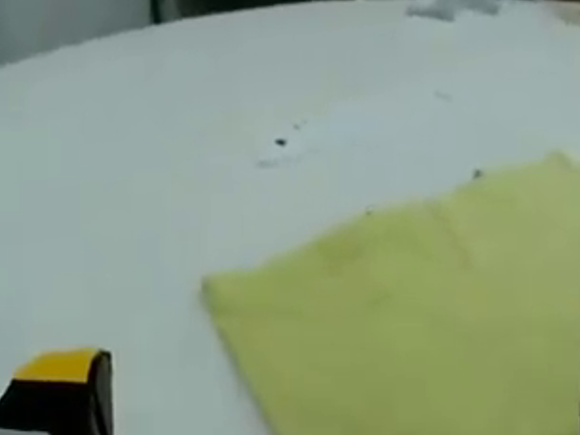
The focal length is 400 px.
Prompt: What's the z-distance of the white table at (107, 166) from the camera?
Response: 36.7 cm.

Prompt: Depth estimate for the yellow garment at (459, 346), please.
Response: 20.7 cm.

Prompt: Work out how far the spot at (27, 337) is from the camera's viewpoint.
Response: 22.1 cm.

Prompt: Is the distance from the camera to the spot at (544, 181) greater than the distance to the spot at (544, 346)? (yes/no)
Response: Yes.

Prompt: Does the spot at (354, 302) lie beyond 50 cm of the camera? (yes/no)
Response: No.

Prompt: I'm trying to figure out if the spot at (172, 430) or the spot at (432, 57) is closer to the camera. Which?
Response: The spot at (172, 430).

